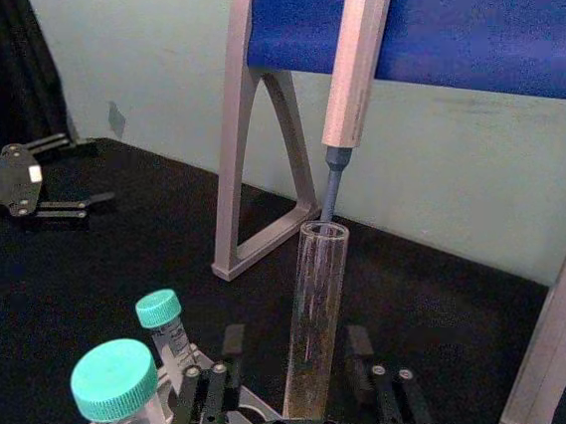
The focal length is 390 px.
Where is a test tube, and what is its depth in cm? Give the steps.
Location: (323, 240)
Edges: (292, 318), (337, 323)
Span in the image = √((337 − 292)² + (323 − 318)²) = 45 px
True span ≈ 1.6 cm
Depth = focal length × true span / span in the image = 390 × 1.6 / 45 = 13.9 cm
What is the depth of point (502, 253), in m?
0.39
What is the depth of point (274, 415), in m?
0.20
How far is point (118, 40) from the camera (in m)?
0.66
